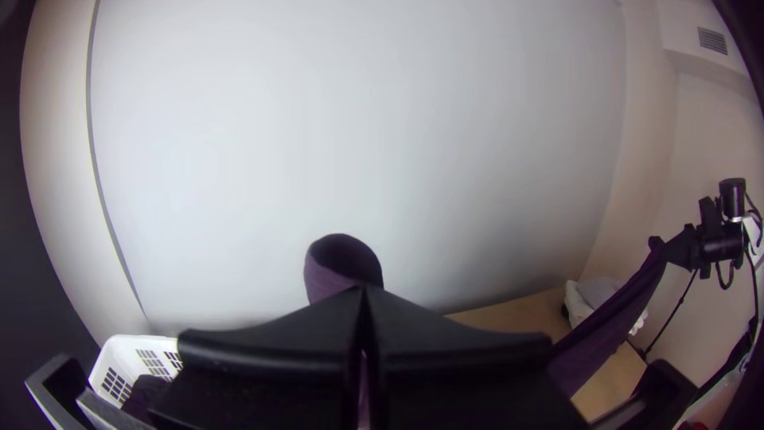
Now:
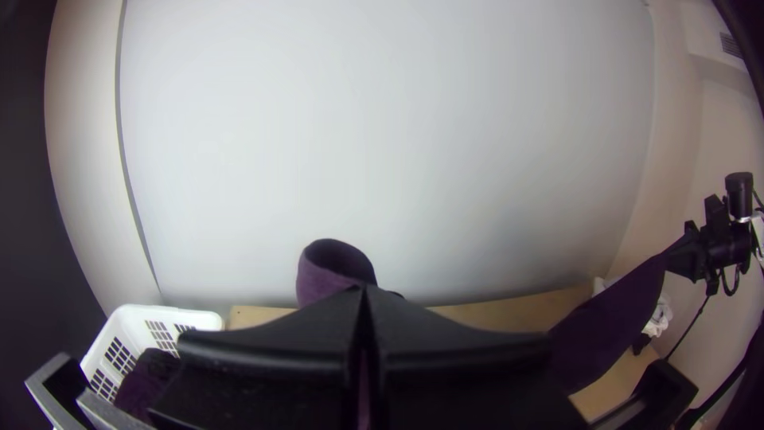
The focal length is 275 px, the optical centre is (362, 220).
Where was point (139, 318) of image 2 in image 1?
[130, 348]
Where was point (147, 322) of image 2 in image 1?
[138, 351]
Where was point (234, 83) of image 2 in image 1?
[201, 116]
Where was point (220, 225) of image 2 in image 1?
[198, 255]
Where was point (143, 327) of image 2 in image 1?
[135, 356]
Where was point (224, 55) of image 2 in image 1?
[189, 88]
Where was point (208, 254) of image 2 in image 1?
[189, 281]
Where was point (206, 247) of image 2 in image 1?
[186, 275]
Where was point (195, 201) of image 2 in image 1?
[172, 233]
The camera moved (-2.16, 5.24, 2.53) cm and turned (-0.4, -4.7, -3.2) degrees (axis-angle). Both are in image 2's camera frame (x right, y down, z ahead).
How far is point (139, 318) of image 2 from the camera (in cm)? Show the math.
Same point in image 1: (130, 348)
Lens distortion: too large to triangulate
Estimated depth ≈ 54.6 cm
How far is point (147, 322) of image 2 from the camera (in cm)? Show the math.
Same point in image 1: (138, 351)
Lens distortion: too large to triangulate
Estimated depth ≈ 55.5 cm
